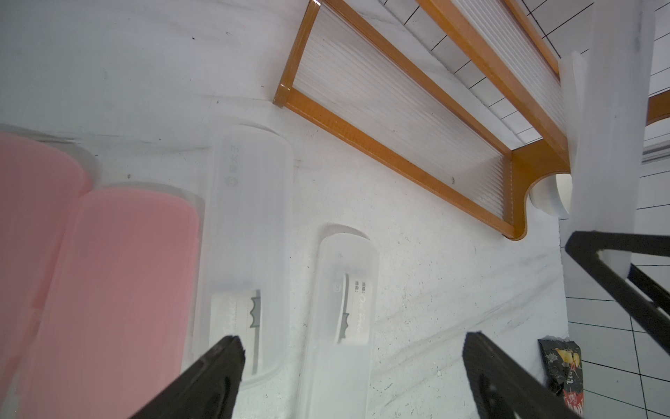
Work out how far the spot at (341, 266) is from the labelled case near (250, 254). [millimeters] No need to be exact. About 100 mm.
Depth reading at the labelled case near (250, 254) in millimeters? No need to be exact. About 223 mm.
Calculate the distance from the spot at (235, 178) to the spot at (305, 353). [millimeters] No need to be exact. About 176 mm.
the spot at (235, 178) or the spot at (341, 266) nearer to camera The spot at (235, 178).
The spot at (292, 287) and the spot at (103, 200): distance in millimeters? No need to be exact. About 160 mm.
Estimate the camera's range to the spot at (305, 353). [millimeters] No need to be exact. About 235 mm.
